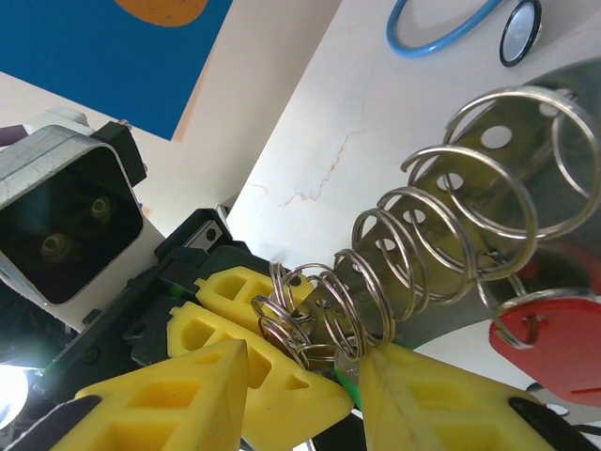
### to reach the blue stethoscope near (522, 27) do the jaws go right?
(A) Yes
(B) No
A

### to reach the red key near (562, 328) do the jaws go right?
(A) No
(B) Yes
B

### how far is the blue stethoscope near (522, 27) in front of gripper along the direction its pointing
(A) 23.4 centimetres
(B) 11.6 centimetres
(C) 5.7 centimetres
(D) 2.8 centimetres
A

